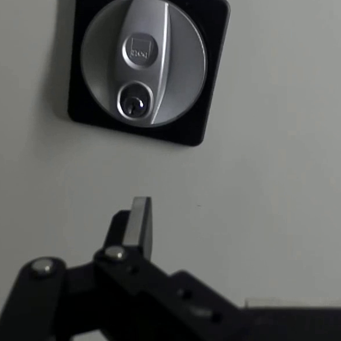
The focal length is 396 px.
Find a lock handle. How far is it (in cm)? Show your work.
Position in the image: (141, 49)
Endpoints: (114, 56), (169, 63)
Size in the image = √((169 − 114)² + (63 − 56)²) = 55 px
Actual size ≈ 3.2 cm
Depth = focal length × actual size / size in the image = 396 × 3.2 / 55 = 23.0 cm
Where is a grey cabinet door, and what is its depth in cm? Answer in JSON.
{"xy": [307, 100], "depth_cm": 24.3}
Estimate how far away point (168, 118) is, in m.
0.247
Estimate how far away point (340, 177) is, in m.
0.255
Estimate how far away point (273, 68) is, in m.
0.239
